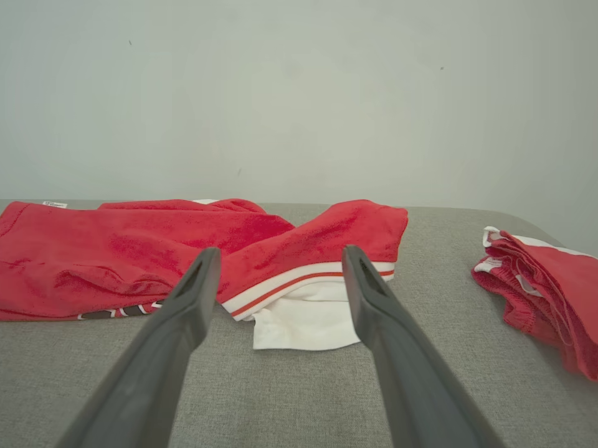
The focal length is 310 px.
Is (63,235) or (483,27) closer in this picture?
(63,235)

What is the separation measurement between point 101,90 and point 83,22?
4.45 inches

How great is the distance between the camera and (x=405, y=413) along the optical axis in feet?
0.20

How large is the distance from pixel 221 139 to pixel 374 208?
45.7cm

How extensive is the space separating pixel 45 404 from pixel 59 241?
163 mm

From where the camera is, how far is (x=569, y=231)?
2.329 feet

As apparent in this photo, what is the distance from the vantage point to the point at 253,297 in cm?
23.5

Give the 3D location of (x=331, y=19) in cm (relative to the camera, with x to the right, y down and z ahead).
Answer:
(5.6, -35.2, 55.0)

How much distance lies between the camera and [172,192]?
68.3 centimetres

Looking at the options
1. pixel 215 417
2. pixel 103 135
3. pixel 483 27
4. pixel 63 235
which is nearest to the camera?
pixel 215 417

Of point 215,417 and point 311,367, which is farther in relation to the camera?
point 311,367

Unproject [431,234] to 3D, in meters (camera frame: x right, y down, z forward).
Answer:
(0.175, 0.015, 0.405)

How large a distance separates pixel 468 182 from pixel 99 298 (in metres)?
0.69

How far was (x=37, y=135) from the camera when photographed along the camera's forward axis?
634 mm

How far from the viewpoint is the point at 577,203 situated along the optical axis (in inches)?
26.83

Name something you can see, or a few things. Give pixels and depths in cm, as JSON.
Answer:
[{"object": "white hem panel", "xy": [304, 320], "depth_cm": 23.9}]

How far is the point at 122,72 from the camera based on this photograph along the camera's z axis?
58.6 cm

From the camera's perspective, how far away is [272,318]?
22.9 cm
